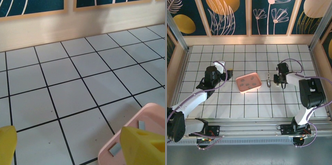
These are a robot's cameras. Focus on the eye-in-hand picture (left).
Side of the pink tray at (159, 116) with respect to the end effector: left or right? Right
